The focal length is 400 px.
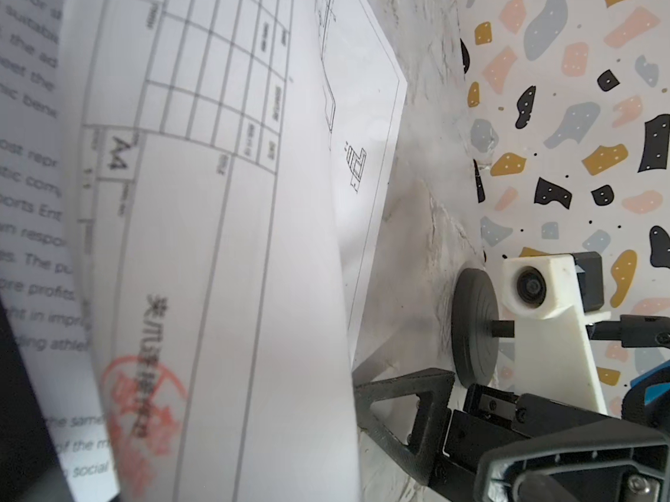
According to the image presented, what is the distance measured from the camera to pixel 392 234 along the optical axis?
270mm

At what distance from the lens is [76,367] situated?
0.357ft

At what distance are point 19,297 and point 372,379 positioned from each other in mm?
182

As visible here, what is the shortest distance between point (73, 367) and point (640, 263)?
54.6cm

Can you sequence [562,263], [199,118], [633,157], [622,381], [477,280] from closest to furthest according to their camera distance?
[199,118] < [562,263] < [477,280] < [633,157] < [622,381]

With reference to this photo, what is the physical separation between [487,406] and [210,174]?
23.0 cm

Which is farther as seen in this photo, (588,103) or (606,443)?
(588,103)

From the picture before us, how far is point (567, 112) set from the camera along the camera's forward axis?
1.486 feet

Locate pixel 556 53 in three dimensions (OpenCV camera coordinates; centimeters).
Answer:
(24.4, -20.2, 44.5)

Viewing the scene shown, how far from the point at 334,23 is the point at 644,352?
498 mm

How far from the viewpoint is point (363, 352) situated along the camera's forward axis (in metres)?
0.231

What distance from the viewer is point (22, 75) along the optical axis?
4.13 inches

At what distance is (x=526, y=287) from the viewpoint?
0.223 meters

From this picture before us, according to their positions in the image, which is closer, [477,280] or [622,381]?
[477,280]

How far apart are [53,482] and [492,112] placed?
0.517 m

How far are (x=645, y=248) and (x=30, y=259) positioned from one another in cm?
55.1

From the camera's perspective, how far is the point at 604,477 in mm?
148

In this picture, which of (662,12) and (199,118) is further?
(662,12)

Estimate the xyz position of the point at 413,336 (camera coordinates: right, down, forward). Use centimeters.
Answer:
(5.8, 6.0, 28.9)

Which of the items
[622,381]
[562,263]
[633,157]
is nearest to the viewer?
[562,263]

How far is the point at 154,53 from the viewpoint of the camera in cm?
7.5

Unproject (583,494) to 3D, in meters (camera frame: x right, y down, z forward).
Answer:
(0.100, 0.091, 0.151)

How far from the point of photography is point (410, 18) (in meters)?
0.318
